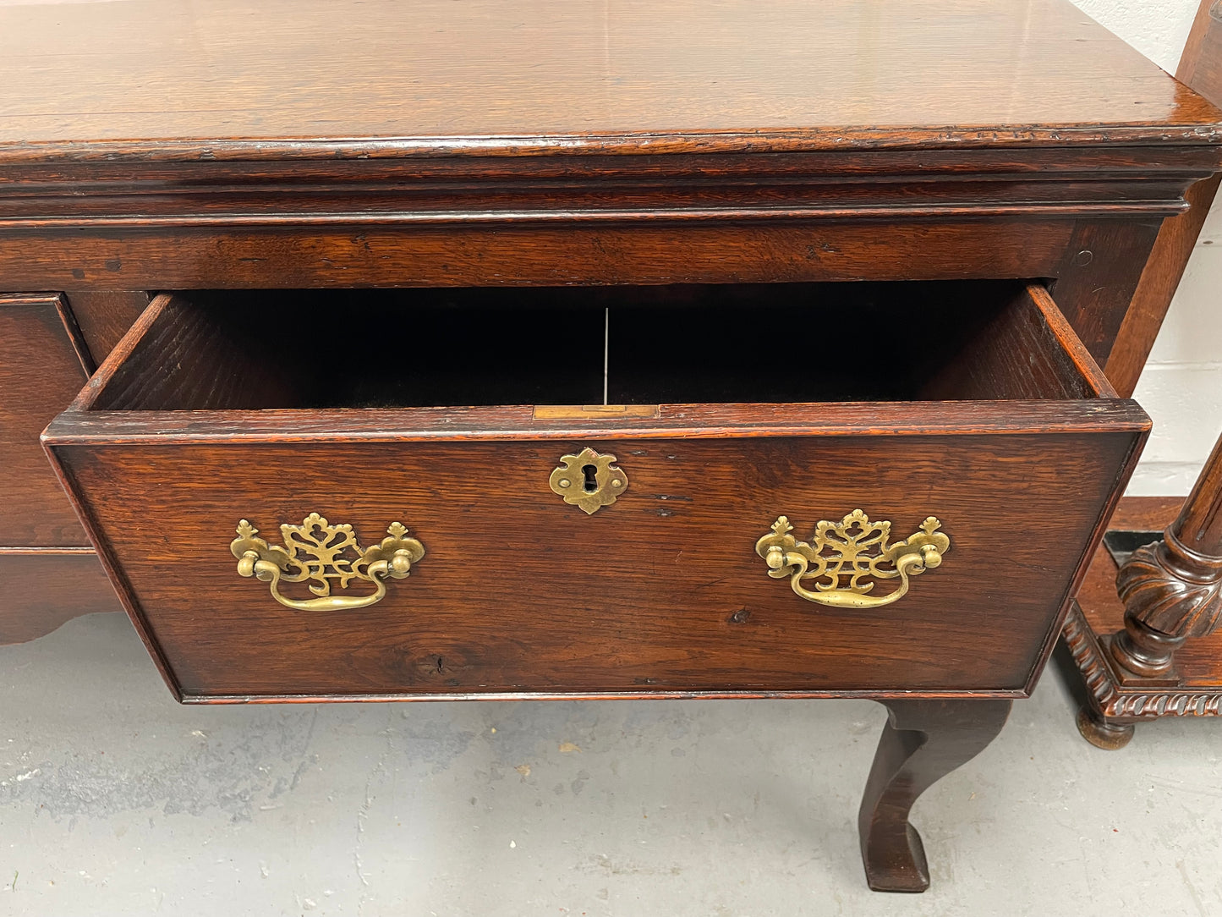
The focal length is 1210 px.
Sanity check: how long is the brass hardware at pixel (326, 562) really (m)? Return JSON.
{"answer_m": 0.095}
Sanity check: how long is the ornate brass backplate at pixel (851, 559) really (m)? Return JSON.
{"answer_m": 0.100}
